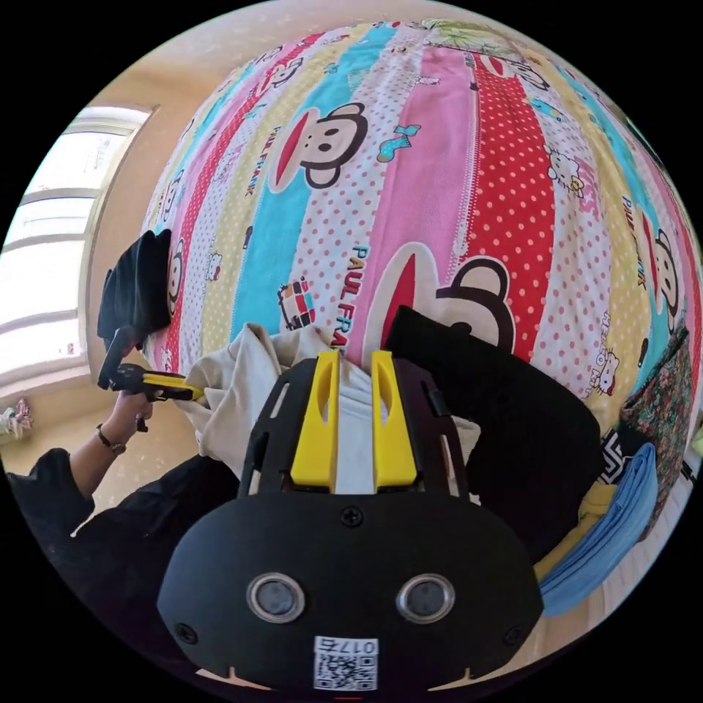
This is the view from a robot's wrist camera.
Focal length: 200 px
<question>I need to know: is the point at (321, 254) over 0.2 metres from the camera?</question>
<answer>yes</answer>
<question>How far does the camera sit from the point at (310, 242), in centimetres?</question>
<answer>26.3 centimetres</answer>
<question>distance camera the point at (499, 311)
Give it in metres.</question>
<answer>0.188 metres</answer>
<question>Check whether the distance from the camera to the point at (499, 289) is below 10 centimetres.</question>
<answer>no</answer>
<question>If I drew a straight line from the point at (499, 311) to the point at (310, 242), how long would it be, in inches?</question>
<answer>10.2 inches</answer>
